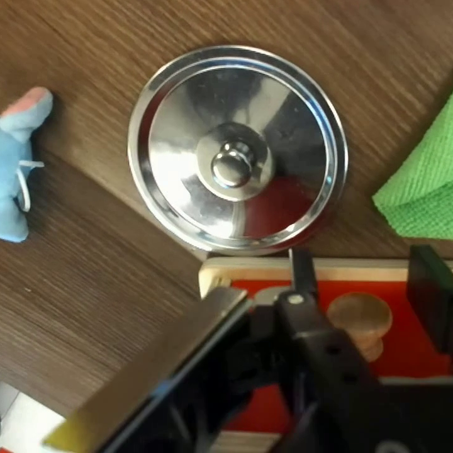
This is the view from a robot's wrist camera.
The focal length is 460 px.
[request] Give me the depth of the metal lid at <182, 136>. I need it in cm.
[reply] approximately 20.7cm
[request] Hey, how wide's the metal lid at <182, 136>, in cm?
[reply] approximately 10.1cm
